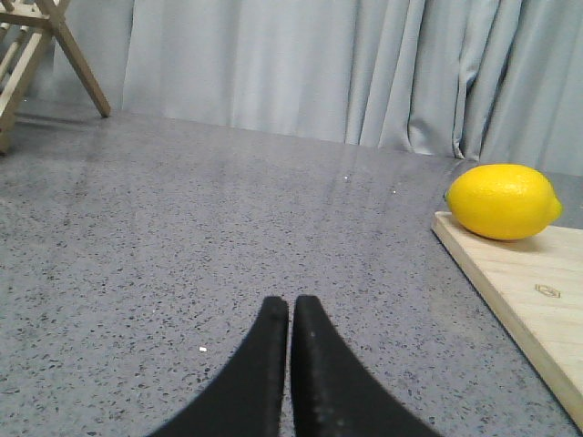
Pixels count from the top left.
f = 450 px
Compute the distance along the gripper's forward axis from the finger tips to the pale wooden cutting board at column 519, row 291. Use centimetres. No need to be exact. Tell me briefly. 17 centimetres ahead.
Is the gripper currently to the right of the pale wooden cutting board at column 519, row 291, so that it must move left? No.
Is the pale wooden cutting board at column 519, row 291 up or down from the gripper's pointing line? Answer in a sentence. Move down.
